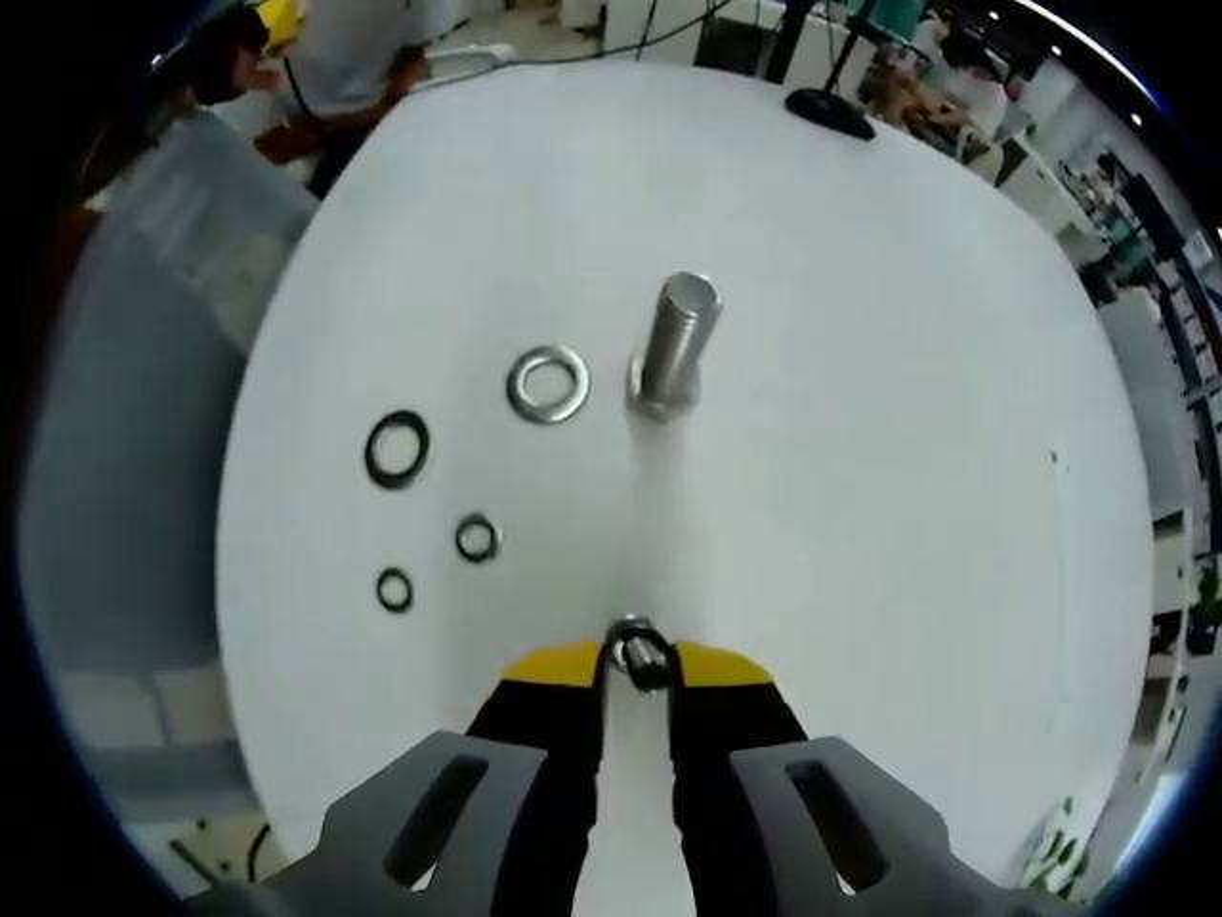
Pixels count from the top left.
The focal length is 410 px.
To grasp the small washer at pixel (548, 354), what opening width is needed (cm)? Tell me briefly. Around 3.6 centimetres, I'd say.
